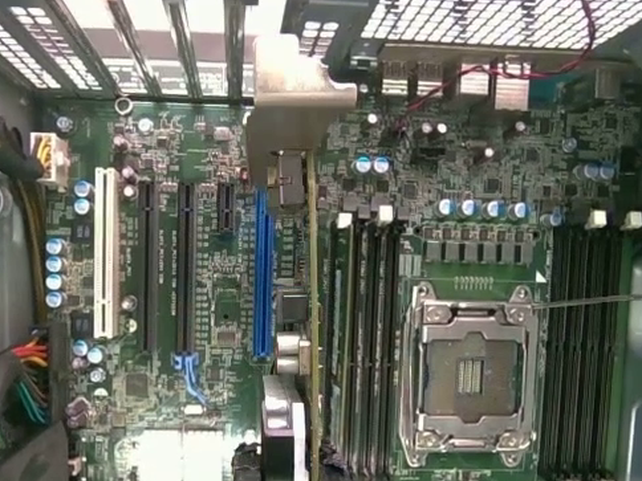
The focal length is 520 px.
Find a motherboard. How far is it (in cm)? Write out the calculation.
Location: (467, 219)
Opposite edges: (56, 318), (623, 326)
Apparent size = sqrt((623 - 56)^2 + (326 - 318)^2) = 567 px
Actual size ≈ 31.3 cm
Depth = focal length * actual size / apparent size = 520 * 31.3 / 567 = 28.7 cm
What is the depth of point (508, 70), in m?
0.249
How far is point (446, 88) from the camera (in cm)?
26.1
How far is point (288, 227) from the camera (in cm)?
27.8
